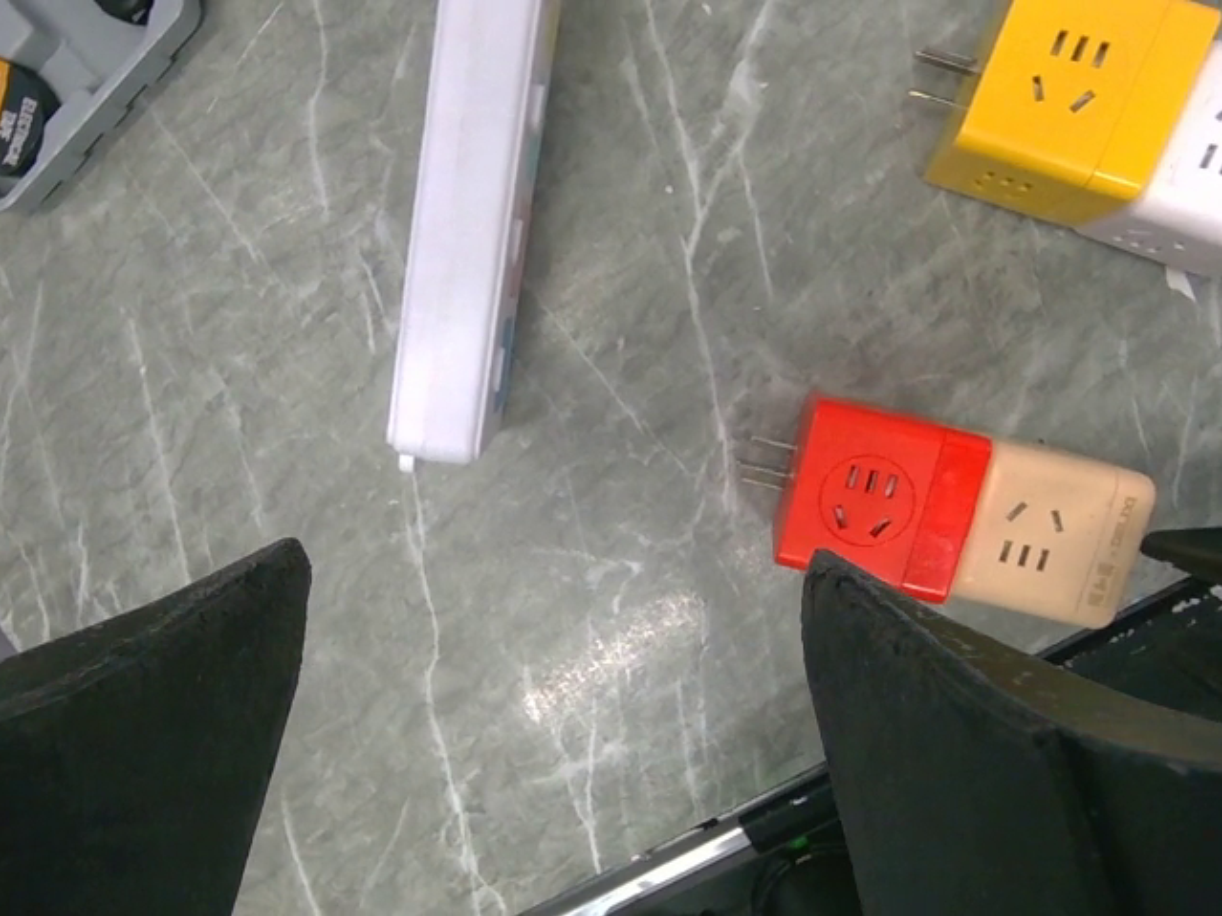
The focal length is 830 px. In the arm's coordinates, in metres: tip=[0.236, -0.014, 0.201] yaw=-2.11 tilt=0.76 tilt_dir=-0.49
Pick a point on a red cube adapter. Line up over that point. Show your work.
Red cube adapter: pixel (976, 517)
Spot straight below the gripper: (598, 447)
Error right in the image ≈ 0.132 m
Error up in the image ≈ -0.016 m
Image right, in the arm's axes = (cos(yaw), sin(yaw)) = (cos(-2.11), sin(-2.11)) = (-0.513, -0.858)
Image up, in the arm's axes = (-sin(yaw), cos(yaw)) = (0.858, -0.513)
Move = error right × image right + error up × image up = 0.132 × (-0.513, -0.858) + (-0.016) × (0.858, -0.513) = (-0.081, -0.105) m
New position = tip + move = (0.236, -0.014) + (-0.081, -0.105) = (0.155, -0.119) m
Length of the move = √((-0.081)² + (-0.105)²) = 0.133 m
Lined up already (within 0.02 m)? 0.133 ≥ 0.02, so no
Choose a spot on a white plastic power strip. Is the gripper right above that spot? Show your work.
White plastic power strip: pixel (463, 364)
Spot straight below the gripper: (598, 447)
Error right in the image ≈ -0.039 m
Error up in the image ≈ 0.035 m
Image right, in the arm's axes = (cos(yaw), sin(yaw)) = (cos(-2.11), sin(-2.11)) = (-0.513, -0.858)
Image up, in the arm's axes = (-sin(yaw), cos(yaw)) = (0.858, -0.513)
Move = error right × image right + error up × image up = -0.039 × (-0.513, -0.858) + 0.035 × (0.858, -0.513) = (0.050, 0.016) m
New position = tip + move = (0.236, -0.014) + (0.050, 0.016) = (0.286, 0.002) m
Length of the move = √(0.050² + 0.016²) = 0.052 m
Lined up (within 0.02 m)? 0.052 ≥ 0.02, so no
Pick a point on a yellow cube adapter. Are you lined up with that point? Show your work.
Yellow cube adapter: pixel (1083, 71)
Spot straight below the gripper: (598, 447)
Error right in the image ≈ 0.151 m
Error up in the image ≈ 0.126 m
Image right, in the arm's axes = (cos(yaw), sin(yaw)) = (cos(-2.11), sin(-2.11)) = (-0.513, -0.858)
Image up, in the arm's axes = (-sin(yaw), cos(yaw)) = (0.858, -0.513)
Move = error right × image right + error up × image up = 0.151 × (-0.513, -0.858) + 0.126 × (0.858, -0.513) = (0.031, -0.194) m
New position = tip + move = (0.236, -0.014) + (0.031, -0.194) = (0.267, -0.208) m
Length of the move = √(0.031² + (-0.194)²) = 0.196 m
Lined up (within 0.02 m)? 0.196 ≥ 0.02, so no
